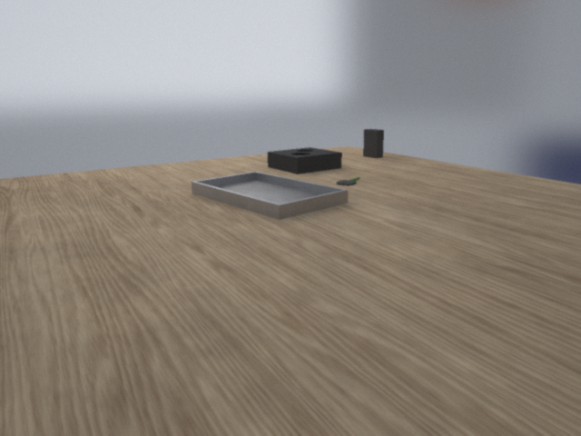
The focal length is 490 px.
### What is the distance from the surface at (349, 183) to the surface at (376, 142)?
0.258 m

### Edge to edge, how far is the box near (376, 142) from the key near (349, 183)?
0.207 m

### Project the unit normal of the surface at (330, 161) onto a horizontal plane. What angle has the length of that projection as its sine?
90°

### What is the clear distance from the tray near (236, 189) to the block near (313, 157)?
0.085 m

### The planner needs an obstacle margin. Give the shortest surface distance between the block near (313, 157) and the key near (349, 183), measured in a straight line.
0.087 m

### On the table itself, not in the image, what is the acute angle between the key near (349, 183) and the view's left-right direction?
57°

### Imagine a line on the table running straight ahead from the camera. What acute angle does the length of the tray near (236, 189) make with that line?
41°

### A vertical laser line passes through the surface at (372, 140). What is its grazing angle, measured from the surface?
0°

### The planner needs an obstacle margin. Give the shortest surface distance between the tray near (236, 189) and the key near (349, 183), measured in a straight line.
0.070 m

